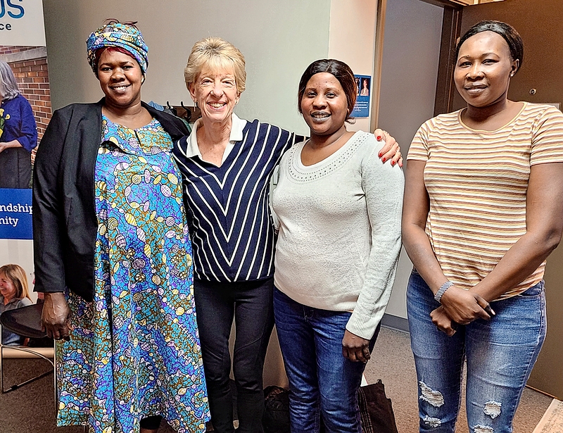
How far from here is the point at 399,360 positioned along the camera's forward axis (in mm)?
2967

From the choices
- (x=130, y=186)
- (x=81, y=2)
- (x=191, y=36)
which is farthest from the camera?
(x=81, y=2)

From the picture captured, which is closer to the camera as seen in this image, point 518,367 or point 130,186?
point 518,367

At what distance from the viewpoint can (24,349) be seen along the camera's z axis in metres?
2.75

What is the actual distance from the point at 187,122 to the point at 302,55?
0.56 m

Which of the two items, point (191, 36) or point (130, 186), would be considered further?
point (191, 36)

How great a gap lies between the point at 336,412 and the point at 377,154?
78 cm

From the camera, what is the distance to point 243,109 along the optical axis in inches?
92.4

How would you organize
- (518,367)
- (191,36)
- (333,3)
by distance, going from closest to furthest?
(518,367) < (333,3) < (191,36)

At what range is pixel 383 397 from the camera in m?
1.97

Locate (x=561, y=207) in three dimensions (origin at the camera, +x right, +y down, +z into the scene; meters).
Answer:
(0.67, -0.02, 1.20)

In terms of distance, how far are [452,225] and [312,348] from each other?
23.2 inches

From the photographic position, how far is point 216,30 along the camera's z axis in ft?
7.70

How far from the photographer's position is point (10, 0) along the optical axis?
263cm

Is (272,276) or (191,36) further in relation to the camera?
(191,36)

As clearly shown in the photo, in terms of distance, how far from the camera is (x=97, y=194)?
1580 mm

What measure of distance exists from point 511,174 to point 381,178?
329mm

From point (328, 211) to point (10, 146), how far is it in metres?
2.03

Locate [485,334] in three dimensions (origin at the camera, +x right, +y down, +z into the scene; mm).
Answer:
(527, 305, 1287)

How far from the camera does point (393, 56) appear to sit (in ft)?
9.84

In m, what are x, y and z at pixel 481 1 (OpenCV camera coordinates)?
(1.11, -1.19, 2.76)

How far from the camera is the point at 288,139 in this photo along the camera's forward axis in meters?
1.73

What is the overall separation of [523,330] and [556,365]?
1.57m
